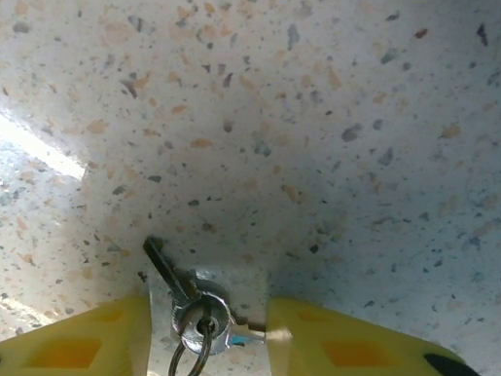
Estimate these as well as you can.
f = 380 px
Input: Find the left/right offset of the key at pixel 185,293 relative to the tips of the gripper. (in inches) Use signs: + is left.
Output: +0.2
